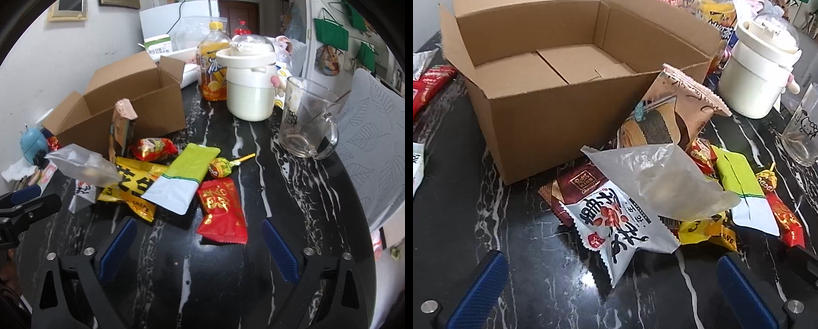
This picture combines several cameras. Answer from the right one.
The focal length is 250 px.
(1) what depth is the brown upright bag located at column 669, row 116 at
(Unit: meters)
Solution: 0.193 m
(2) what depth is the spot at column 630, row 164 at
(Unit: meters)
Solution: 0.130 m
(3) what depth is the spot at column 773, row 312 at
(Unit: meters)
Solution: 0.059 m
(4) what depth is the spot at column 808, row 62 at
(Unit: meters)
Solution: 1.490 m
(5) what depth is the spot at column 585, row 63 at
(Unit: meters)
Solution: 0.355 m
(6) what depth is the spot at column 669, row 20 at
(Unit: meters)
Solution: 0.282 m
